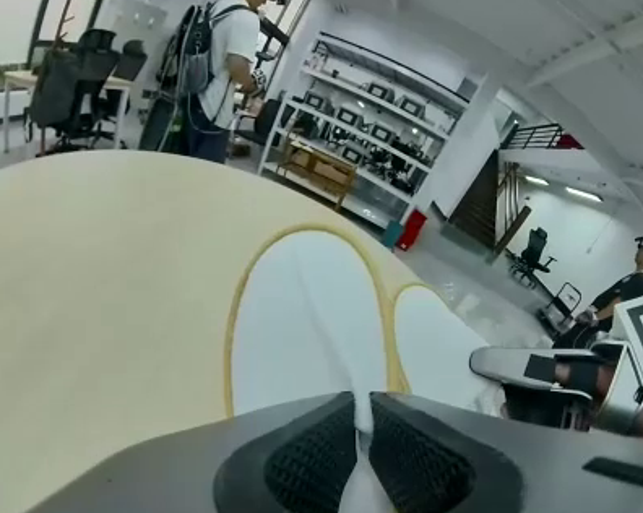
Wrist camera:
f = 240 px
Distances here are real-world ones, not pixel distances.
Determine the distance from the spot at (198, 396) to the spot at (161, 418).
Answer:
0.036 m
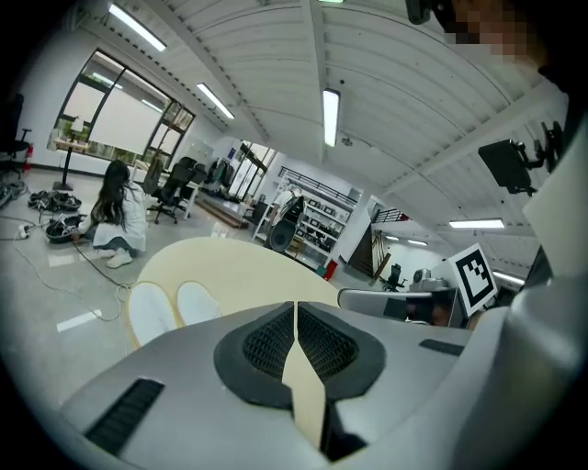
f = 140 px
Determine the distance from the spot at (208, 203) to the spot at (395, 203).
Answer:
5.661 m
